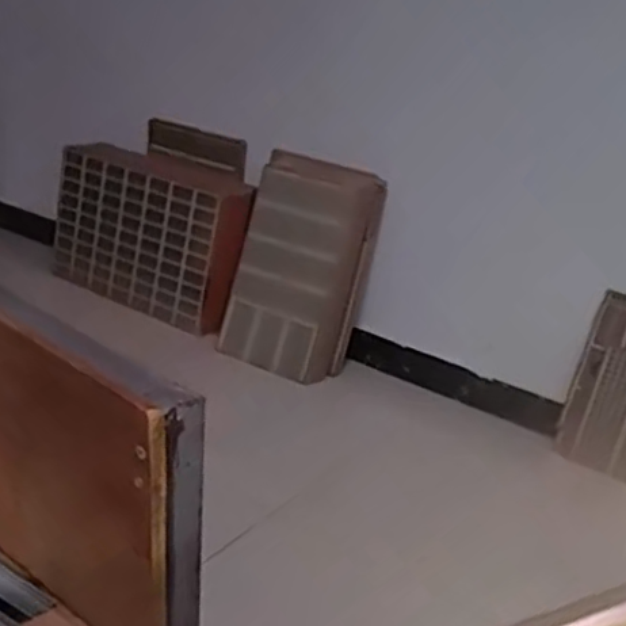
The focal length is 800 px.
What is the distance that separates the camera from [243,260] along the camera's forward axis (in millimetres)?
1980

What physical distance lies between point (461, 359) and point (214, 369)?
0.612 m

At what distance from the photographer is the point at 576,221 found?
1.809m

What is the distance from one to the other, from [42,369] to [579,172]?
4.597 feet

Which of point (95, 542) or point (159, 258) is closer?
point (95, 542)

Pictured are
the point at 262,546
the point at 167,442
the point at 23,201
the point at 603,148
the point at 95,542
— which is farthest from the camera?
the point at 23,201

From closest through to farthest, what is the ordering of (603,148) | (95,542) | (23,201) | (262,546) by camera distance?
(95,542)
(262,546)
(603,148)
(23,201)

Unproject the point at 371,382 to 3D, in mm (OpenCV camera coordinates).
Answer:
(149, 176, 1962)

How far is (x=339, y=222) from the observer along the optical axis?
74.59 inches

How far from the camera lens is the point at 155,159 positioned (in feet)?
6.771

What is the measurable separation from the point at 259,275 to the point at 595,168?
2.644 ft

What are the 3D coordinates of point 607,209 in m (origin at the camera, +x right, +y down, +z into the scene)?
(0.655, -0.225, 1.776)

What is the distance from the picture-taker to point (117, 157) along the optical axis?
6.704 feet

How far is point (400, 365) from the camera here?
6.494 feet

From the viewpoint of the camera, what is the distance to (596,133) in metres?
1.750

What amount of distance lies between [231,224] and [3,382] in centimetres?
123.8

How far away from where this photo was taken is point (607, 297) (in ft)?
5.552

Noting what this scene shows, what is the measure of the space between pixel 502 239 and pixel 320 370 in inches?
20.94

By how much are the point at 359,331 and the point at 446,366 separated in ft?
0.761

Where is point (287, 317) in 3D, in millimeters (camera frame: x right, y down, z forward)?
(-57, 16, 1943)

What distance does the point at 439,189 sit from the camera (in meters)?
1.895

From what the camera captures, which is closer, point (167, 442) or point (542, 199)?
point (167, 442)

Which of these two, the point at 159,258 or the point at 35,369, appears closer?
the point at 35,369
